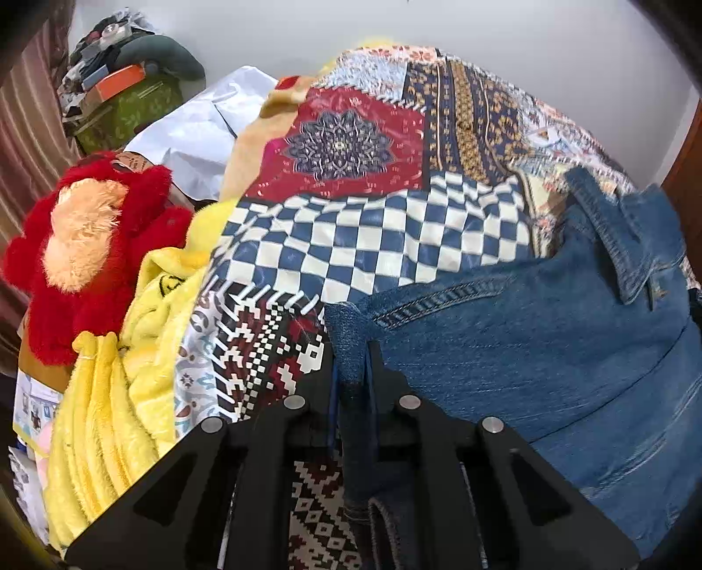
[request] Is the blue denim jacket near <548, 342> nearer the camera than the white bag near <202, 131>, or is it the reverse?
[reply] The blue denim jacket
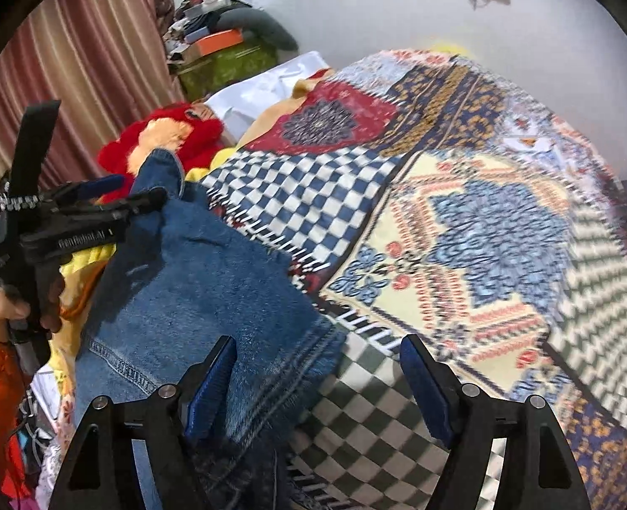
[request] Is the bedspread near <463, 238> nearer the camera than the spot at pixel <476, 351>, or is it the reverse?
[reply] The spot at pixel <476, 351>
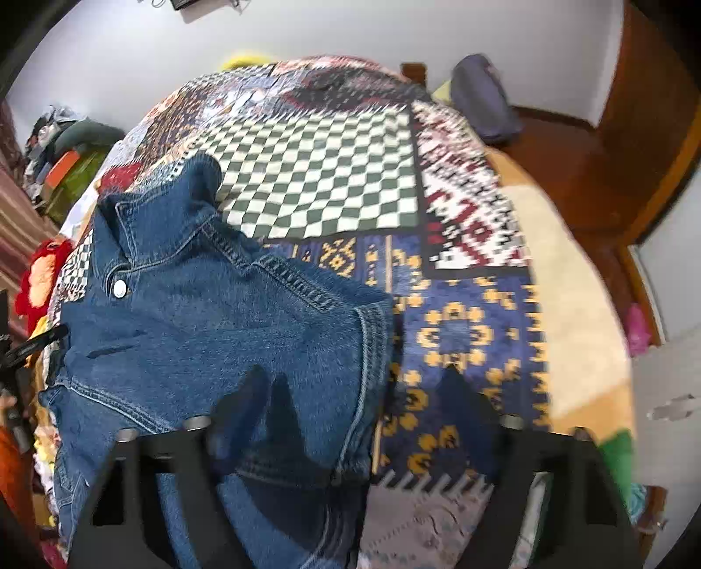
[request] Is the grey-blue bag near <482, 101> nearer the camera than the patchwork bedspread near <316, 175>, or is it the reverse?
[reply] The patchwork bedspread
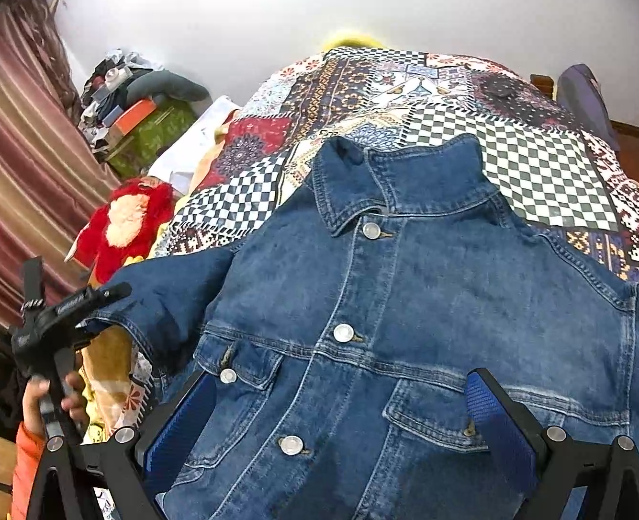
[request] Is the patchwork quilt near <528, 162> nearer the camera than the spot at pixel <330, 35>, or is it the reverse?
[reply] The patchwork quilt near <528, 162>
